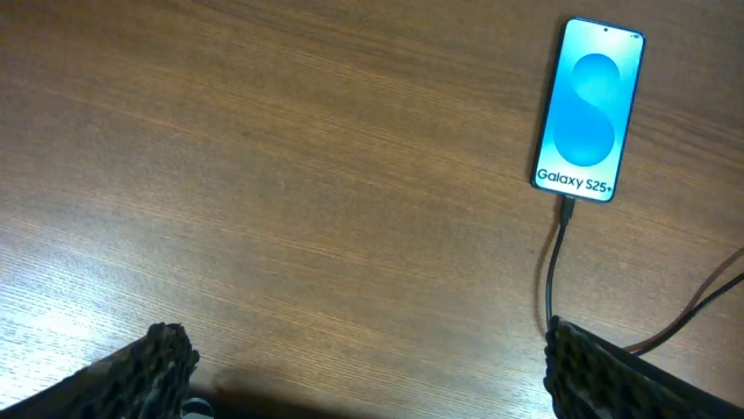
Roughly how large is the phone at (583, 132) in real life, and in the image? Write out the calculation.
Physical size ~ 15.7 cm
Edges: (571, 194), (606, 23)
Size in pixels = sqrt((606 - 571)**2 + (194 - 23)**2) = 175 px
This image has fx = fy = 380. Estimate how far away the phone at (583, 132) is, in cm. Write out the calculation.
Depth = focal length * physical size / size in pixels = 380 * 15.7 / 175 = 34.1 cm
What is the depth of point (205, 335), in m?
0.32
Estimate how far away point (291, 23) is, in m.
0.33
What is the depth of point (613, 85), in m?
0.34
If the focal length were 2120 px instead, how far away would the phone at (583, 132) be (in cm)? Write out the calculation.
Depth = focal length * physical size / size in pixels = 2120 * 15.7 / 175 = 190.2 cm
